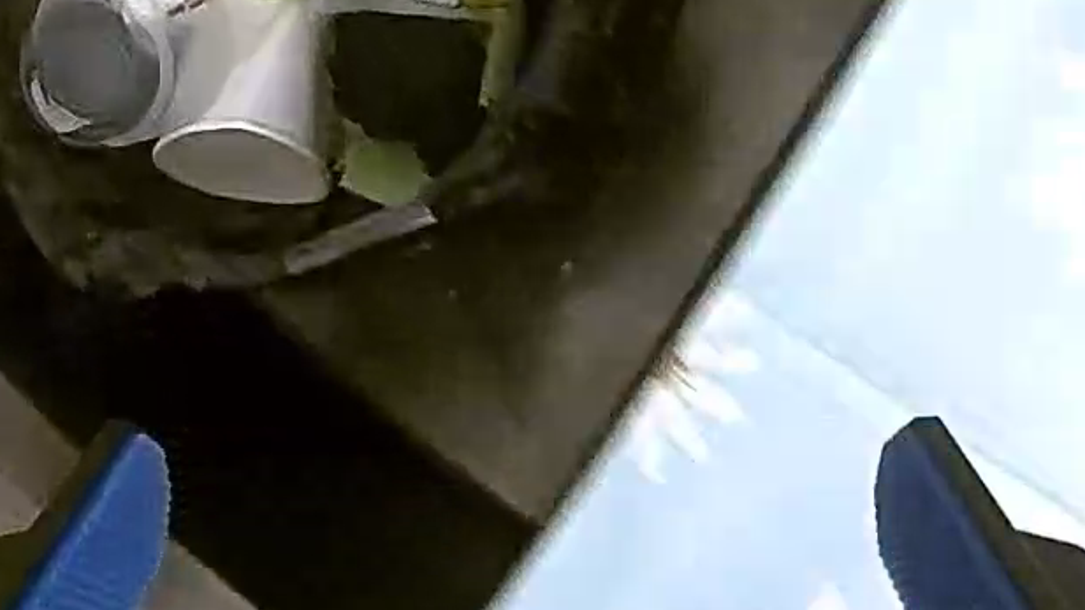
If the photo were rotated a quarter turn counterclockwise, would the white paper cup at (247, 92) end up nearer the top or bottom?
Bottom.
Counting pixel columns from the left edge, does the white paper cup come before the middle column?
Yes.
